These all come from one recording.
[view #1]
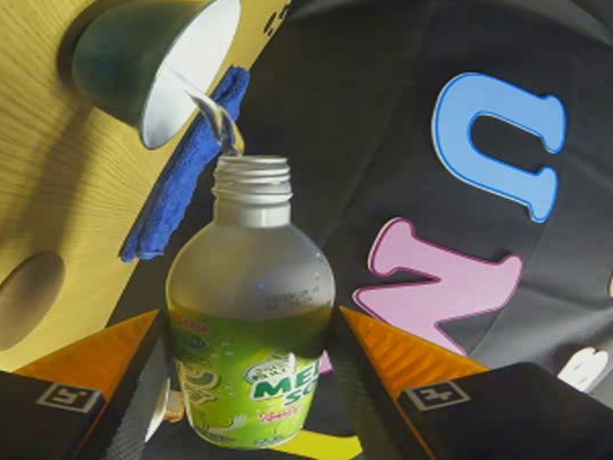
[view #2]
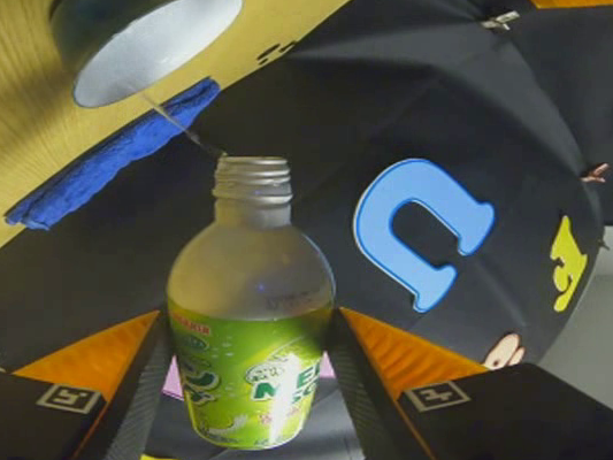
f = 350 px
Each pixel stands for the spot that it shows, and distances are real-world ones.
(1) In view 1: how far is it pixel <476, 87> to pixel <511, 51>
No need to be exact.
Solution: 17 cm or so.
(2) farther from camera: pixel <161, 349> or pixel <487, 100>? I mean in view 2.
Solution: Pixel <487, 100> is further away.
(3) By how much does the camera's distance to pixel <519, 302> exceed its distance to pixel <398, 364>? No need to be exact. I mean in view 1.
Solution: Looks like 45 cm.
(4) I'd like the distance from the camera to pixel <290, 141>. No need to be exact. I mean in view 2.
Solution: It's about 55 cm away.
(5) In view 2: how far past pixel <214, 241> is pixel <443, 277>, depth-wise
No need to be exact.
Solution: Close to 47 cm.
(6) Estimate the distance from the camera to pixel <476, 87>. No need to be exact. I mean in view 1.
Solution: 50 cm from the camera.
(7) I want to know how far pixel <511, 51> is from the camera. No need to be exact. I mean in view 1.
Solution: The depth is 50 cm.
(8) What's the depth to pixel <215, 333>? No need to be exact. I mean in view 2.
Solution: That's 11 cm.
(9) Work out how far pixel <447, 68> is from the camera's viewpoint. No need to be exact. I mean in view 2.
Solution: It's 61 cm away.
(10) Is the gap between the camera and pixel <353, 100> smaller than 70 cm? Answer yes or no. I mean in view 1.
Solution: Yes.
